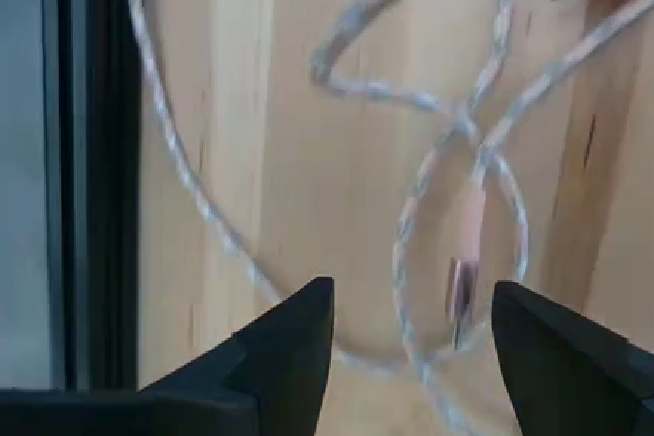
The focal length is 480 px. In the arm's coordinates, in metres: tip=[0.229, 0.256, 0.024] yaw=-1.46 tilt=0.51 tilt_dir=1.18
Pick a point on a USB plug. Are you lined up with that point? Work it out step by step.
USB plug: pixel (464, 278)
Spot straight below the gripper: (456, 276)
Offset right in the image ~ 0.003 m
Offset up in the image ~ 0.000 m
Image right, in the arm's axes = (cos(yaw), sin(yaw)) = (cos(-1.46), sin(-1.46)) = (0.111, -0.994)
Image up, in the arm's axes = (-sin(yaw), cos(yaw)) = (0.994, 0.111)
Move = offset right * image right + offset up * image up = 0.003 * (0.111, -0.994) + 0.000 * (0.994, 0.111) = (0.000, -0.003) m
Target = tip + move = (0.229, 0.256) + (0.000, -0.003) = (0.229, 0.253) m
Distance to move = sqrt(0.000**2 + (-0.003)**2) = 0.003 m
Lined up (within 0.02 m)? 0.003 < 0.02, so yes
